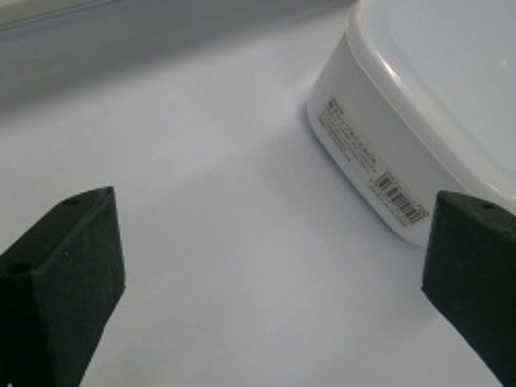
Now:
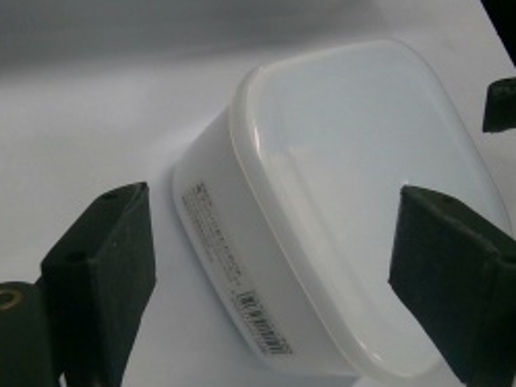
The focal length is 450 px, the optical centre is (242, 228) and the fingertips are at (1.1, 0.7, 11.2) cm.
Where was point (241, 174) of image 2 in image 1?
[365, 76]
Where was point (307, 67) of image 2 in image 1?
out of view
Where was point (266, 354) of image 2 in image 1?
[405, 226]
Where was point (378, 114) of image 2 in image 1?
[473, 13]
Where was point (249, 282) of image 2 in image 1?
[384, 165]
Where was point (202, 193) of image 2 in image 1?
[334, 107]
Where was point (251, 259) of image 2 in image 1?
[383, 145]
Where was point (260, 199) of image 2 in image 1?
[383, 89]
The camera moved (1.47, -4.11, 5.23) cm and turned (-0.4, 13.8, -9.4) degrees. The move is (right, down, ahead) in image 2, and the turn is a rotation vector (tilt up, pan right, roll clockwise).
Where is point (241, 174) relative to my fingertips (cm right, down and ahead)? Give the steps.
Same point in image 1: (365, 76)
Lens distortion: small
With the camera's turn undone = (365, 76) rotated by (0.4, -13.8, 9.4) degrees = (277, 91)
Disparity in y = 91 − 174 = -83 px
Pixels from centre = 91 − 228 = -137 px
Depth = (focal length × move down − pixels from centre × move ahead) ÷ disparity = (450 × (-4.11) − (-137) × 5.23) ÷ (-83) = (-1849.5 − (-716.51)) ÷ (-83) = -1132.99 ÷ (-83) = 13.7 cm
Right of the camera = (x − centre x) × depth ÷ focal length = (241 − 242) × 13.7 ÷ 450 = 0.0 cm
Down from the camera = (y − centre y) × depth ÷ focal length = (174 − 228) × 13.7 ÷ 450 = -1.6 cm
From the fingertips = (right, down, depth) − fingertips = (0.0, -1.6, 13.7) − (1.1, 0.7, 11.2) = (-1.1, -2.3, 2.5) cm
Between the fingers? no
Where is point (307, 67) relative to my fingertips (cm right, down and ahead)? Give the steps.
Same point in image 1: out of view, so can't triangulate
Depth by eye ≈ 15.1 cm
Right of the camera = (x − centre x) × depth ÷ focal length = (307 − 242) × 15.1 ÷ 450 = 2.2 cm
Down from the camera = (y − centre y) × depth ÷ focal length = (67 − 228) × 15.1 ÷ 450 = -5.4 cm
From the fingertips = (right, down, depth) − fingertips = (2.2, -5.4, 15.1) − (1.1, 0.7, 11.2) = (1.1, -6.1, 3.9) cm
Between the fingers? no
